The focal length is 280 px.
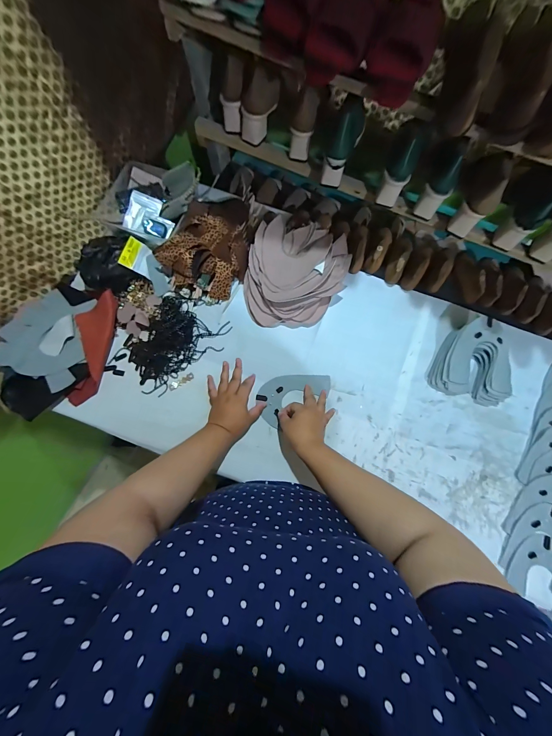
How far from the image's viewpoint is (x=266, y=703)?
0.559ft

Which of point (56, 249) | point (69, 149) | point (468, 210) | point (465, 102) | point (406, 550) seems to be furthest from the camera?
point (56, 249)

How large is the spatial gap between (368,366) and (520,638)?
1.623 feet

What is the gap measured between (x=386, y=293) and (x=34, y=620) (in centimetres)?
79.1

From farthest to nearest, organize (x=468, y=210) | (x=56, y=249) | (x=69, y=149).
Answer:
1. (x=56, y=249)
2. (x=69, y=149)
3. (x=468, y=210)

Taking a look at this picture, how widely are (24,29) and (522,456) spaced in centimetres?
127.8

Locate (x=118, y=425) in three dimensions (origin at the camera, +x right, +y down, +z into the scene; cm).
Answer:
(-35.1, 12.8, 61.7)

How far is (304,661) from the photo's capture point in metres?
0.19

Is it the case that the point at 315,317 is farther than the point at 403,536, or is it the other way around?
the point at 315,317

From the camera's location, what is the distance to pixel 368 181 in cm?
102.4

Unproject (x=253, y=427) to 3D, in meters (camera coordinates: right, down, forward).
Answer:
(-0.051, 0.132, 0.620)

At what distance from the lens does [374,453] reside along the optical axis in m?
0.62

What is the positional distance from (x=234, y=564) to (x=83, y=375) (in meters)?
0.57

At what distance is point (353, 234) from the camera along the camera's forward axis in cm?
72.0

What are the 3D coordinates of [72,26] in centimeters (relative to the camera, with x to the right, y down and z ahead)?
(-40.6, -67.8, 55.2)

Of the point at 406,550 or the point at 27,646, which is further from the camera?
the point at 406,550

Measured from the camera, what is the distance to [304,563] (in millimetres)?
261

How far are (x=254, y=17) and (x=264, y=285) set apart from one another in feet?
1.41

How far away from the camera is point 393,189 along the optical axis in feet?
1.97

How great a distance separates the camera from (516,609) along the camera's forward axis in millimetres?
248

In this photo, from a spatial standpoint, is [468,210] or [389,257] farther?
[389,257]

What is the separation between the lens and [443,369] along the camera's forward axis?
2.130 feet

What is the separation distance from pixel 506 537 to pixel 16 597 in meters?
0.79
